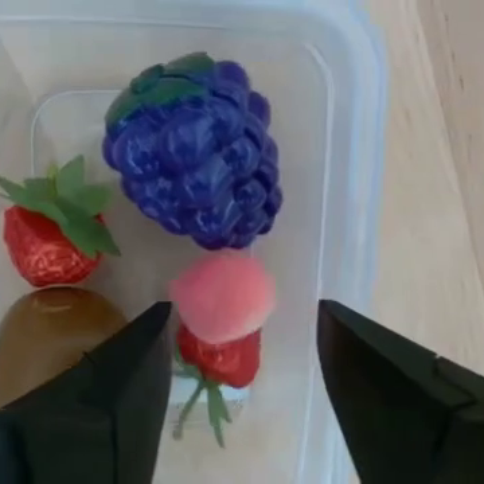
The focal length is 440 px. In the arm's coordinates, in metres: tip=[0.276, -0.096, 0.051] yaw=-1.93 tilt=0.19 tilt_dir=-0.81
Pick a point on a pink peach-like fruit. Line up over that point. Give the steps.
Pink peach-like fruit: at (222, 291)
Going straight down, the gripper lands at: (234, 301)
Gap right in the image ~ -0.003 m
Gap up in the image ~ 0.002 m
Image right, in the arm's axes = (cos(yaw), sin(yaw)) = (cos(-1.93), sin(-1.93)) = (-0.352, -0.936)
Image up, in the arm's axes = (-sin(yaw), cos(yaw)) = (0.936, -0.352)
Move = gap right * image right + gap up * image up = -0.003 * (-0.352, -0.936) + 0.002 * (0.936, -0.352) = (0.003, 0.002) m
Goal = tip + move = (0.276, -0.096) + (0.003, 0.002) = (0.279, -0.094) m
Length of the move = sqrt(0.003**2 + 0.002**2) = 0.004 m
Lined up already (within 0.02 m)? 0.004 < 0.02, so yes
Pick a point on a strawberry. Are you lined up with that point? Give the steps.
Strawberry: at (58, 239)
Going straight down, the gripper lands at: (234, 301)
Gap right in the image ~ -0.051 m
Gap up in the image ~ 0.015 m
Image right, in the arm's axes = (cos(yaw), sin(yaw)) = (cos(-1.93), sin(-1.93)) = (-0.352, -0.936)
Image up, in the arm's axes = (-sin(yaw), cos(yaw)) = (0.936, -0.352)
Move = gap right * image right + gap up * image up = -0.051 * (-0.352, -0.936) + 0.015 * (0.936, -0.352) = (0.032, 0.042) m
Goal = tip + move = (0.276, -0.096) + (0.032, 0.042) = (0.308, -0.054) m
Length of the move = sqrt(0.032**2 + 0.042**2) = 0.053 m
Lined up (within 0.02 m)? 0.053 >= 0.02, so no
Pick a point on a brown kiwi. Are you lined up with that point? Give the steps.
Brown kiwi: at (61, 320)
Going straight down, the gripper lands at: (234, 301)
Gap right in the image ~ -0.050 m
Gap up in the image ~ -0.008 m
Image right, in the arm's axes = (cos(yaw), sin(yaw)) = (cos(-1.93), sin(-1.93)) = (-0.352, -0.936)
Image up, in the arm's axes = (-sin(yaw), cos(yaw)) = (0.936, -0.352)
Move = gap right * image right + gap up * image up = -0.050 * (-0.352, -0.936) + (-0.008) * (0.936, -0.352) = (0.010, 0.050) m
Goal = tip + move = (0.276, -0.096) + (0.010, 0.050) = (0.286, -0.046) m
Length of the move = sqrt(0.010**2 + 0.050**2) = 0.051 m
Lined up (within 0.02 m)? 0.051 >= 0.02, so no
